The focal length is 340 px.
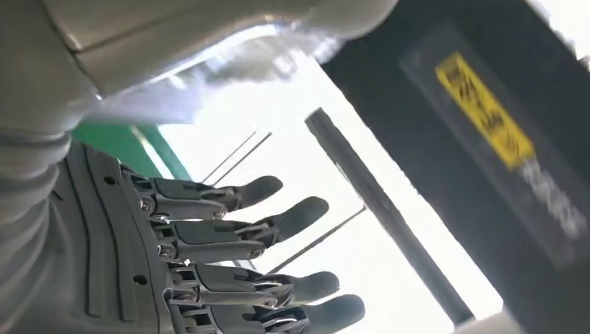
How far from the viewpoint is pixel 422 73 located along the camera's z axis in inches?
9.44

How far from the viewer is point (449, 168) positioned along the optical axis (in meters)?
0.237

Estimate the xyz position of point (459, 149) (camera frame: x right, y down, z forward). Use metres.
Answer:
(0.111, -0.012, 0.234)

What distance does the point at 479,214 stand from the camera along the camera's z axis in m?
0.231

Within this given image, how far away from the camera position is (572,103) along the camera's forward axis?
0.211 metres

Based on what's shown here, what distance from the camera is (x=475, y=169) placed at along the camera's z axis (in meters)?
0.231

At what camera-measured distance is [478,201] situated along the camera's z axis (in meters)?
0.231

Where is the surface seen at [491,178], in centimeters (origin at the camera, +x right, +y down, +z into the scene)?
(13.0, 0.7, 22.7)

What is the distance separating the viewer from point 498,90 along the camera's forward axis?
223 mm

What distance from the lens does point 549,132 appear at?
8.45 inches

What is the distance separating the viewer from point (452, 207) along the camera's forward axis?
0.237 metres

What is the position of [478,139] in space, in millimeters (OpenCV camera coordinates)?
(122, -18, 229)
